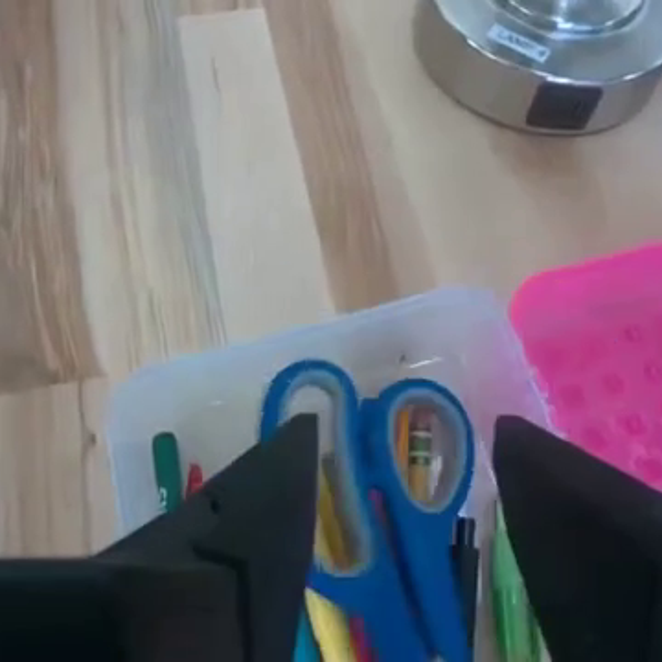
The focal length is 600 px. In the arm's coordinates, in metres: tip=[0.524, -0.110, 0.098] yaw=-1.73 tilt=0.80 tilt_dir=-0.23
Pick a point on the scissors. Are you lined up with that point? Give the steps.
Scissors: pixel (396, 589)
Where the gripper would land, going straight down: (367, 506)
Offset right in the image: about 0.009 m
Offset up in the image: about -0.023 m
Image right, in the arm's axes = (cos(yaw), sin(yaw)) = (cos(-1.73), sin(-1.73)) = (-0.159, -0.987)
Image up, in the arm's axes = (-sin(yaw), cos(yaw)) = (0.987, -0.159)
Move = offset right * image right + offset up * image up = 0.009 * (-0.159, -0.987) + (-0.023) * (0.987, -0.159) = (-0.024, -0.005) m
New position = tip + move = (0.524, -0.110) + (-0.024, -0.005) = (0.500, -0.115) m
Length of the move = sqrt((-0.024)^2 + (-0.005)^2) = 0.025 m
Lined up (within 0.02 m)? 0.025 >= 0.02, so no
